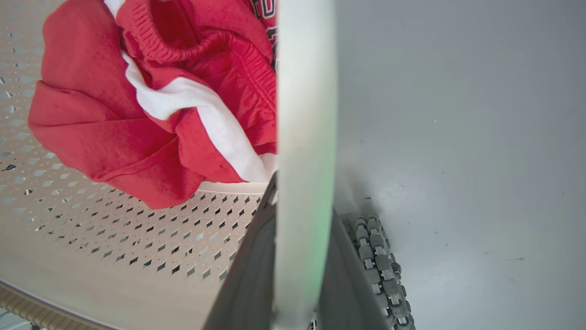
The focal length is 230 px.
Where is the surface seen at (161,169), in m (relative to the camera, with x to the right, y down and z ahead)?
(-0.110, 0.007, 0.191)

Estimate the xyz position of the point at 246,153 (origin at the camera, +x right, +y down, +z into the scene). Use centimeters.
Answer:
(-3.6, -0.7, 18.5)

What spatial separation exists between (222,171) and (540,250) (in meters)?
0.633

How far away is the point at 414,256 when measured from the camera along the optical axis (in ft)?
1.621

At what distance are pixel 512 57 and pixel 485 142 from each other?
0.458 feet

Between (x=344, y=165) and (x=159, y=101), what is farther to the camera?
(x=344, y=165)

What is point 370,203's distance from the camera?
47.4 centimetres

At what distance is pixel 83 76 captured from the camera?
167mm

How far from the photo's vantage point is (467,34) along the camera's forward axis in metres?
0.344

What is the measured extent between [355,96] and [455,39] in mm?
174

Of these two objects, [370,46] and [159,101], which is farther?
[370,46]

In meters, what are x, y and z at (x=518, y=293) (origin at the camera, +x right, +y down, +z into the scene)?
(0.464, 0.268, 0.430)

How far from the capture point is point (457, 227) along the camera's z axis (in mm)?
450

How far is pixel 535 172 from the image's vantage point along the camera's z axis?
15.18 inches

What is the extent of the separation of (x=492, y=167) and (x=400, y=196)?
0.166 m

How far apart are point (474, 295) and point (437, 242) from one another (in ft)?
0.511

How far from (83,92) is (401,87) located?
422 millimetres

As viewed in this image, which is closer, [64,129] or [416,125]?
[64,129]

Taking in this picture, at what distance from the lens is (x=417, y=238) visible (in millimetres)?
478

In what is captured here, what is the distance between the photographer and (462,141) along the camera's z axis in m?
0.396

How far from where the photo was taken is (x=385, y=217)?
0.478 meters
